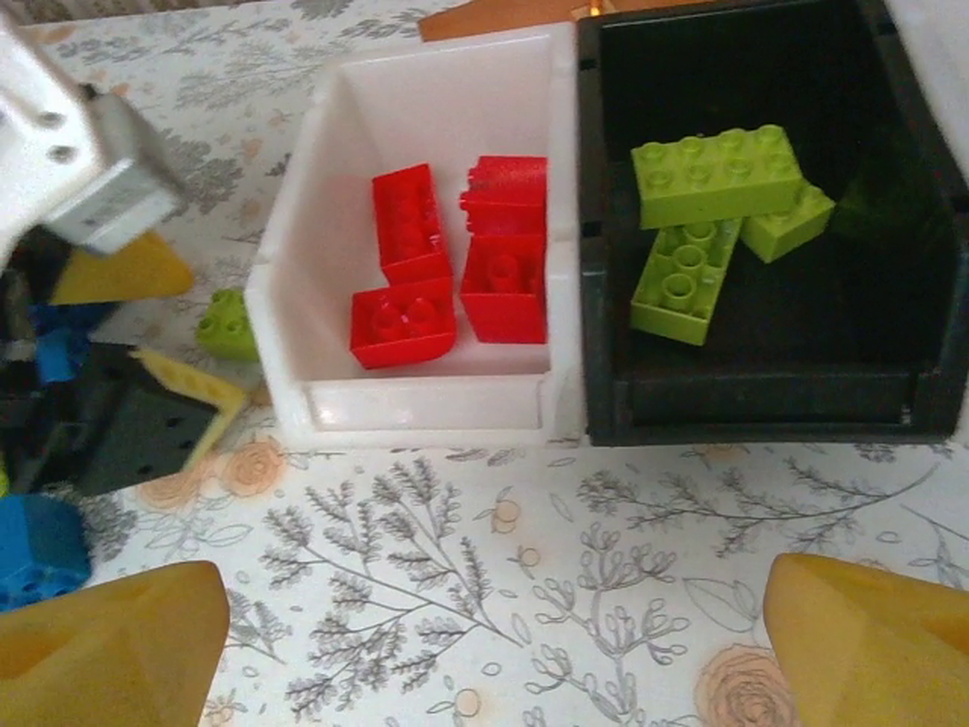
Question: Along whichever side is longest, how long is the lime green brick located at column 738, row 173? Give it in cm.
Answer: around 6.4 centimeters

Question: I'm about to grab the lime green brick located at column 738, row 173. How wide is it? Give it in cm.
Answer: around 3.6 centimeters

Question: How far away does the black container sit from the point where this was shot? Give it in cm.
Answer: around 24.4 centimeters

